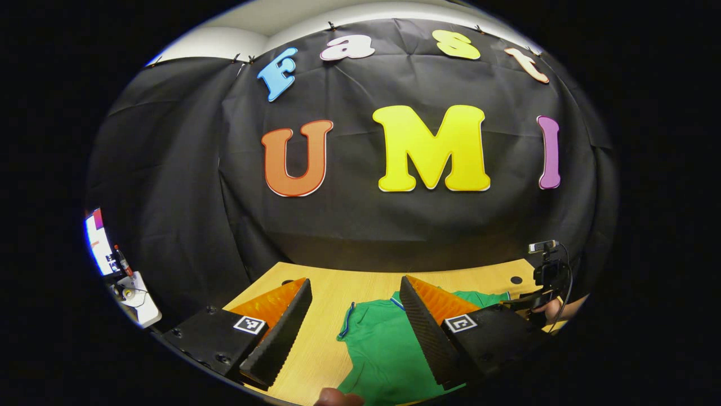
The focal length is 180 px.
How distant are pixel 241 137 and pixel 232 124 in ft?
0.434

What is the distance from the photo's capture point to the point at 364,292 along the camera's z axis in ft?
1.638

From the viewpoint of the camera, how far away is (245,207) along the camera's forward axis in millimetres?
652

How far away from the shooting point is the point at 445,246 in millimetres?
527

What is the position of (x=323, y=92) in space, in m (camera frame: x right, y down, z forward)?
(-0.122, -0.470, 0.517)

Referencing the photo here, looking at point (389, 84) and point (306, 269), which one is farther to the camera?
point (306, 269)

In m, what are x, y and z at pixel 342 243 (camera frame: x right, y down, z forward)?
(-0.050, 0.139, 0.591)

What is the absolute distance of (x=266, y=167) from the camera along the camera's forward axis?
23.91 inches

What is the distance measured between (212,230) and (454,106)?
3.414ft

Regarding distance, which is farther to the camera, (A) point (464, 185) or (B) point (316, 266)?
(B) point (316, 266)

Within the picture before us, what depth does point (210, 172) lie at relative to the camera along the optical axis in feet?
1.948

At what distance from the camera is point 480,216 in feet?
1.569

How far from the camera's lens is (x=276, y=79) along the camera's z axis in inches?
21.88

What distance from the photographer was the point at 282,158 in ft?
1.923

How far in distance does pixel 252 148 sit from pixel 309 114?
0.299 m

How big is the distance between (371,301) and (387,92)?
2.361 feet
